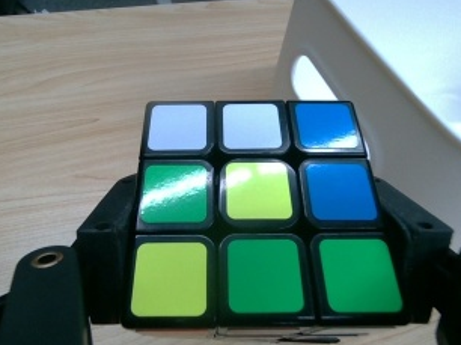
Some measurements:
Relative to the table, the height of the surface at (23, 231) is 0 in.
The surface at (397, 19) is 4 in above the table.
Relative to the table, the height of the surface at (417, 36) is 3 in.
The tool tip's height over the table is 5 in.
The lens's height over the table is 9 in.
